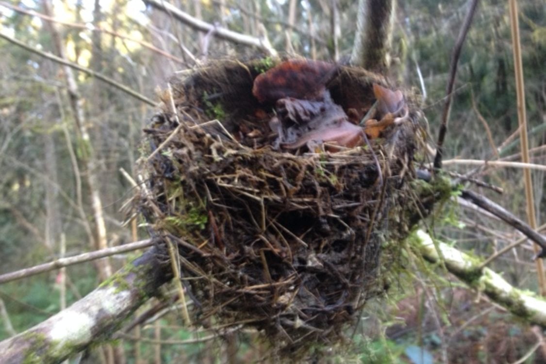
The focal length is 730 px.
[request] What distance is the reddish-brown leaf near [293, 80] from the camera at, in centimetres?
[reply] 36.7 cm.
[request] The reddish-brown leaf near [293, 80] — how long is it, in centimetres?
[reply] It comes to about 4.4 cm.
